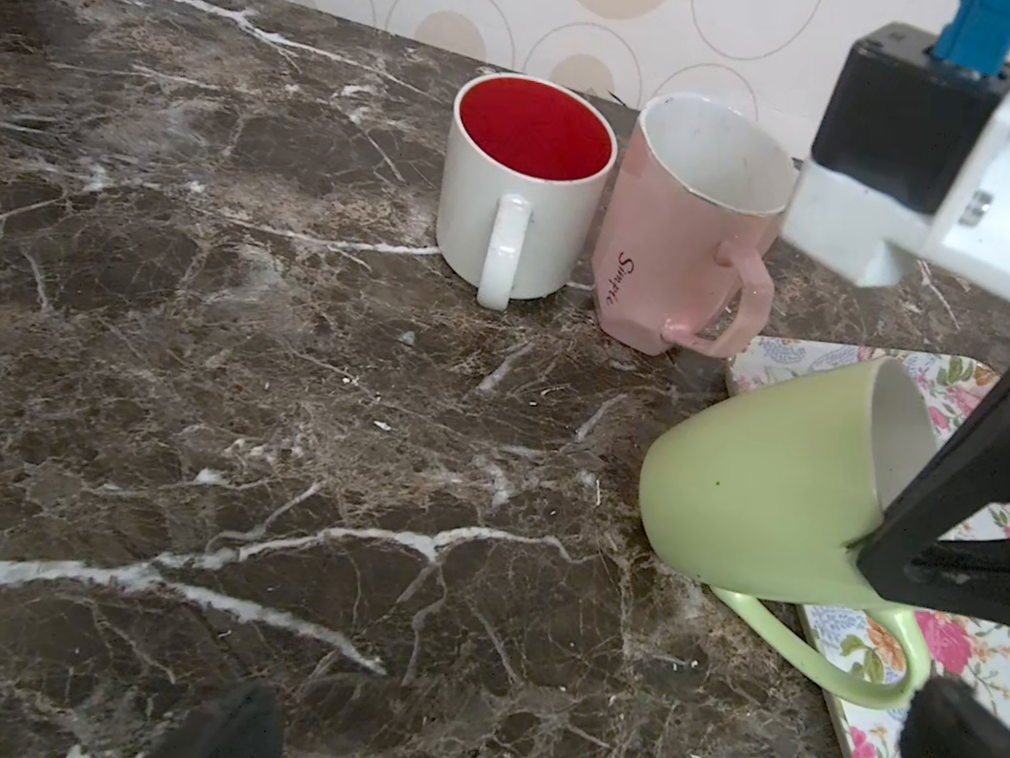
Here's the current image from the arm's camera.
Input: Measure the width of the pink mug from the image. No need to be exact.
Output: 8 centimetres
